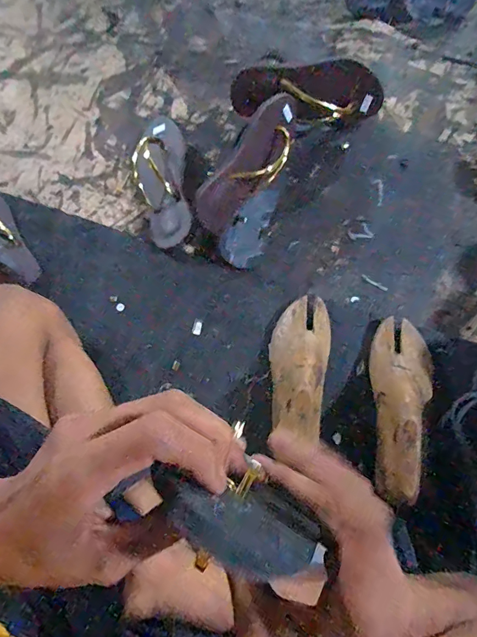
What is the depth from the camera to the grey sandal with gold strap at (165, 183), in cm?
64.8
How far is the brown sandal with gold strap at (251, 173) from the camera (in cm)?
59.9
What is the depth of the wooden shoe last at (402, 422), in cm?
49.4
